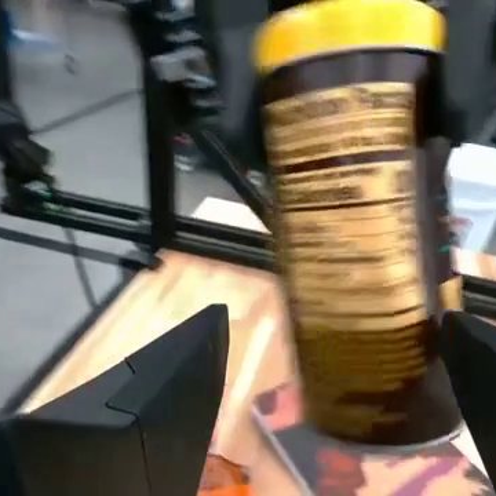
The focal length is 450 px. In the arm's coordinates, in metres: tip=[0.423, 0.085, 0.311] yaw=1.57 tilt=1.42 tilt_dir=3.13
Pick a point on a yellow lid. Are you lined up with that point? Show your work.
Yellow lid: at (327, 26)
Spot straight below the gripper: (340, 325)
Error right in the image ≈ -0.010 m
Error up in the image ≈ 0.029 m
Image right, in the arm's axes = (cos(yaw), sin(yaw)) = (cos(1.57), sin(1.57)) = (0.001, 1.000)
Image up, in the arm's axes = (-sin(yaw), cos(yaw)) = (-1.000, 0.001)
Move = error right × image right + error up × image up = -0.010 × (0.001, 1.000) + 0.029 × (-1.000, 0.001) = (-0.029, -0.010) m
Target = tip + move = (0.423, 0.085) + (-0.029, -0.010) = (0.394, 0.075) m
Length of the move = √((-0.029)² + (-0.010)²) = 0.031 m
Lined up (within 0.02 m)? 0.031 ≥ 0.02, so no
